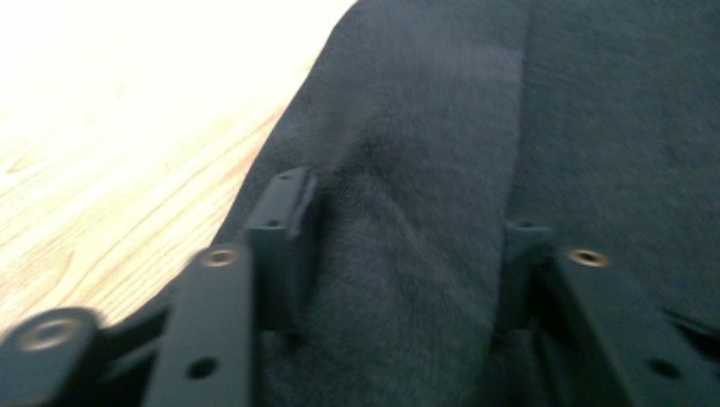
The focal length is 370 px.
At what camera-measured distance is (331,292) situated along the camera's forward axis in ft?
0.318

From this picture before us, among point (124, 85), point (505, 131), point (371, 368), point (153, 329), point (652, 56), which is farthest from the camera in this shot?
point (124, 85)

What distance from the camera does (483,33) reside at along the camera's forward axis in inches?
6.70

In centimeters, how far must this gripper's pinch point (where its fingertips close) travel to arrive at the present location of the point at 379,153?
2.2

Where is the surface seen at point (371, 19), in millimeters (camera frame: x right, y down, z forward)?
(5, -89, 177)

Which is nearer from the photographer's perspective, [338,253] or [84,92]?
[338,253]

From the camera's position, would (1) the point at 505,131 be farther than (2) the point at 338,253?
Yes

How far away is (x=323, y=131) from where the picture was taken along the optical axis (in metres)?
0.148

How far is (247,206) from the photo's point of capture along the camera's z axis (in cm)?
13.3

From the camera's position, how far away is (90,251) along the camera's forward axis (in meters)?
0.151

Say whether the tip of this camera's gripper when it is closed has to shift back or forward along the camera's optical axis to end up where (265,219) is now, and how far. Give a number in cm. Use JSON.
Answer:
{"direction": "back", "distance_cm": 2.5}

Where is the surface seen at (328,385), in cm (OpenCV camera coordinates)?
(-0.8, 4.4, 8.9)

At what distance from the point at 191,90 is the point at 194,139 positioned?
30 millimetres

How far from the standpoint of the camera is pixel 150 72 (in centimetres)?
18.7

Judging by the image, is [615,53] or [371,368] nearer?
[371,368]

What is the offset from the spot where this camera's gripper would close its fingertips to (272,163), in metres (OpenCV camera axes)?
(-0.039, -0.011, 0.035)

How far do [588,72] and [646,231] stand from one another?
3.24 inches

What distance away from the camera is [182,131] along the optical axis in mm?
170

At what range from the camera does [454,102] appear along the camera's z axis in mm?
144

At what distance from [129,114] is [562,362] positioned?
0.199 meters

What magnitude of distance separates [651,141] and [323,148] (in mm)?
122

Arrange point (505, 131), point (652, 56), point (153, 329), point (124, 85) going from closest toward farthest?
point (153, 329), point (505, 131), point (652, 56), point (124, 85)

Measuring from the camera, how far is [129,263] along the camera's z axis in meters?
0.147

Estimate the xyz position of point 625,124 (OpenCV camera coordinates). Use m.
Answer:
(0.103, -0.031, 0.142)

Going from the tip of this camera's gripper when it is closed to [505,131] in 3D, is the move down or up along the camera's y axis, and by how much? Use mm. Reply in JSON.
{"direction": "up", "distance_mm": 22}

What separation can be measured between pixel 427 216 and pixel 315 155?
0.179ft
